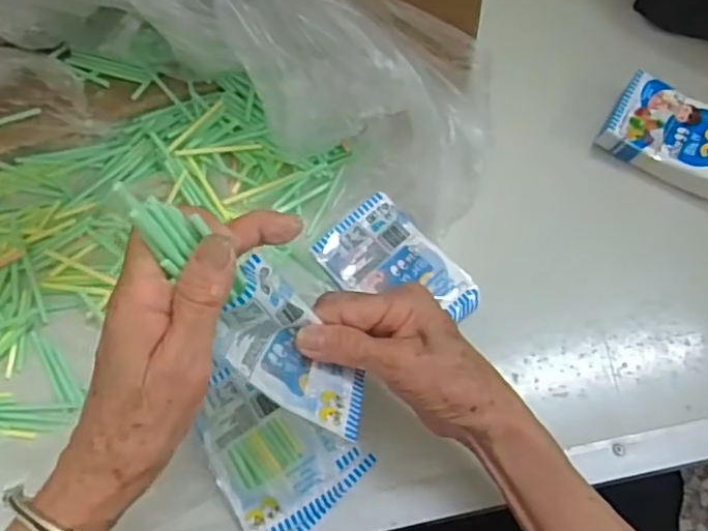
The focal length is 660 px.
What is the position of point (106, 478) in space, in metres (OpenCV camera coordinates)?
(-0.101, 0.087, 0.280)

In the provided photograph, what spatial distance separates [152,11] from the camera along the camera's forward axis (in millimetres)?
433

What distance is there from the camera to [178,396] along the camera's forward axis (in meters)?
0.281

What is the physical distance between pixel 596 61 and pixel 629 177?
17.2cm

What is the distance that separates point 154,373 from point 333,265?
21.1 centimetres

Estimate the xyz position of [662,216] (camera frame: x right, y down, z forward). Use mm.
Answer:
(243, -38, 503)

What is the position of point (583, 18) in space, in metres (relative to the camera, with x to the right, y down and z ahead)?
(0.222, -0.239, 0.623)

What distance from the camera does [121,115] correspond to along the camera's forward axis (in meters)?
0.520

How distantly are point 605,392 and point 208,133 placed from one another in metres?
0.340

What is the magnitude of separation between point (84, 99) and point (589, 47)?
455mm

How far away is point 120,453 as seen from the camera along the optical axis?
0.915ft

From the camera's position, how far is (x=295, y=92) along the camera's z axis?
44.8 cm

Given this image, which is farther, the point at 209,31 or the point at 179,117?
the point at 179,117

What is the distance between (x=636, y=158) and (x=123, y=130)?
0.396m

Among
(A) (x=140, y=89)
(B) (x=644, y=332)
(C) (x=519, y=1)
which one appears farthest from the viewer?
(C) (x=519, y=1)

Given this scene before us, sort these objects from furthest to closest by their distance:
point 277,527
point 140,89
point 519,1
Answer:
point 519,1 → point 140,89 → point 277,527

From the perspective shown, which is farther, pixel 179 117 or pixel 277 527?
pixel 179 117

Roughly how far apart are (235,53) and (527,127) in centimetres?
36.0

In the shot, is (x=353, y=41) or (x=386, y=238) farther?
(x=386, y=238)

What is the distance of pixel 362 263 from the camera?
47.2 cm

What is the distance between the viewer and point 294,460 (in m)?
0.410

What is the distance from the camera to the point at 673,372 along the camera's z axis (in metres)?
0.440

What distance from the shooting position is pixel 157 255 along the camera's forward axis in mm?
292
